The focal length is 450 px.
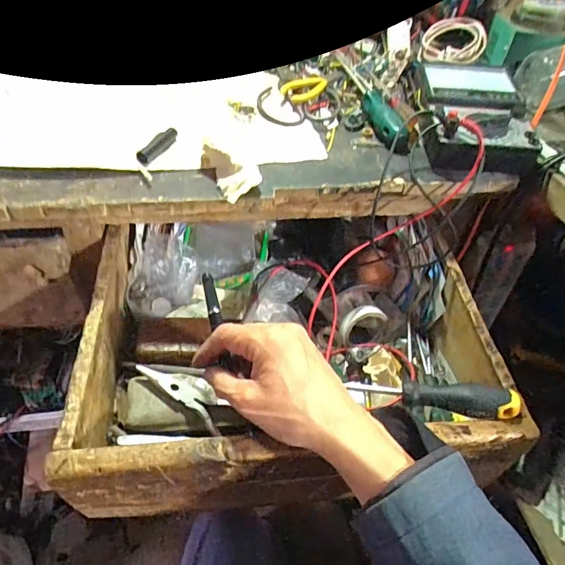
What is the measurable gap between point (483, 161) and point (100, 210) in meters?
0.38

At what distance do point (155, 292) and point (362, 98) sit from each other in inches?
13.43

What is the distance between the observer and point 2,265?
0.49 meters

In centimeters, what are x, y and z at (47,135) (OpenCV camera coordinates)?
(-25.4, -15.9, 48.4)

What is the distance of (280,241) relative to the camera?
61.2 cm

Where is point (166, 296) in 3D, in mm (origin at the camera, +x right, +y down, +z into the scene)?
(-132, 16, 511)

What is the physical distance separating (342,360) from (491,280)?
0.801 feet

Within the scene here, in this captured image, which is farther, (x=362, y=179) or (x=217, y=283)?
(x=217, y=283)

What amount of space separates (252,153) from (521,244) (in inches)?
13.86

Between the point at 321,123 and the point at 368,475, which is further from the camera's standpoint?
the point at 321,123

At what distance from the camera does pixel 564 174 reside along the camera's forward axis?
470 mm

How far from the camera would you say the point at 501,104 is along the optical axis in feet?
1.63

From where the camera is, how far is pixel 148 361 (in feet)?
1.55

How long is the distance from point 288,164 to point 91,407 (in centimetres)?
30.8

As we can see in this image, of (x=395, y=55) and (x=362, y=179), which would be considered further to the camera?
(x=395, y=55)

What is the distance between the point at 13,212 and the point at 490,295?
1.901 feet

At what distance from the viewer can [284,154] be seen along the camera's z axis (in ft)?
1.60

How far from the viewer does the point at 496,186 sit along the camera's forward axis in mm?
487

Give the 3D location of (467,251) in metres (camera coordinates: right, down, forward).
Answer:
(0.243, -0.041, 0.589)

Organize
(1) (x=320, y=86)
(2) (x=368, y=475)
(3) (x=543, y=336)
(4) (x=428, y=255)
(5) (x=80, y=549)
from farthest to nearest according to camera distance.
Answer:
(5) (x=80, y=549), (3) (x=543, y=336), (1) (x=320, y=86), (4) (x=428, y=255), (2) (x=368, y=475)

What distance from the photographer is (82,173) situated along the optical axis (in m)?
0.44

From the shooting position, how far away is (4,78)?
56.4 cm

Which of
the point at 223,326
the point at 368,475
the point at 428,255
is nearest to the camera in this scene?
the point at 368,475
